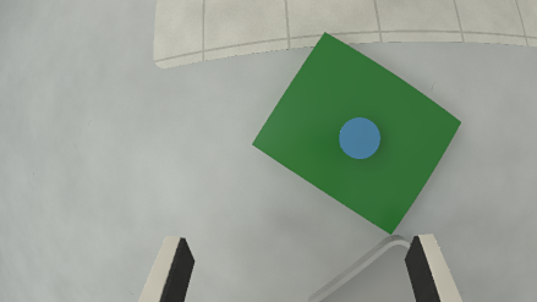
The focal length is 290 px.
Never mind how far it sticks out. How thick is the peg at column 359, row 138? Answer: 2.2 centimetres.
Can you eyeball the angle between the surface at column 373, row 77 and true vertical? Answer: 90°.
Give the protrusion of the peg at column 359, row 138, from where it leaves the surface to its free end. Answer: 0.6 centimetres.
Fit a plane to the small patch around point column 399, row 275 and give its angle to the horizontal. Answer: 0°.
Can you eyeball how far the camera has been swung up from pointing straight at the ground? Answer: 12°.
